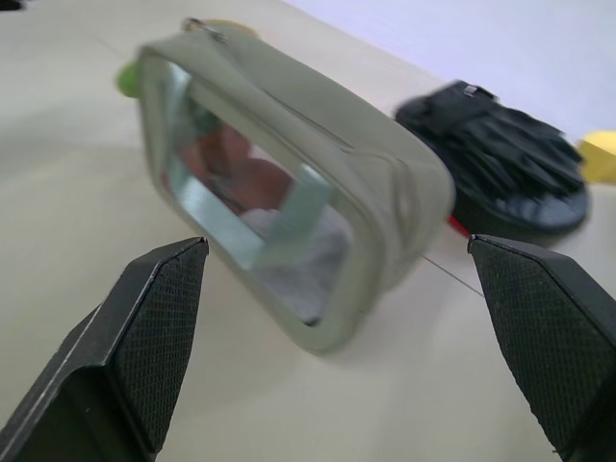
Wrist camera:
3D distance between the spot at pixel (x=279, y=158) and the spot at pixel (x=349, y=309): 100 mm
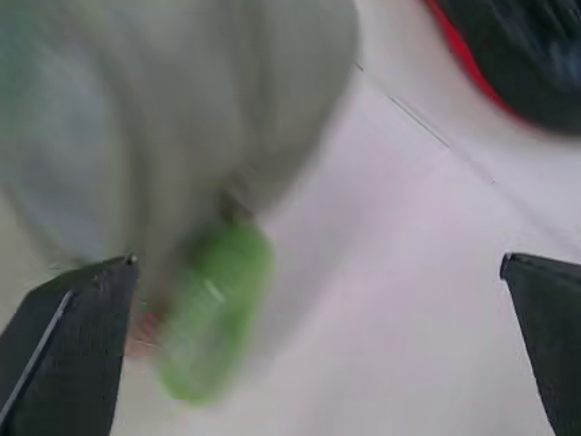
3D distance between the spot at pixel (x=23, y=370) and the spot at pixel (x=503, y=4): 388 mm
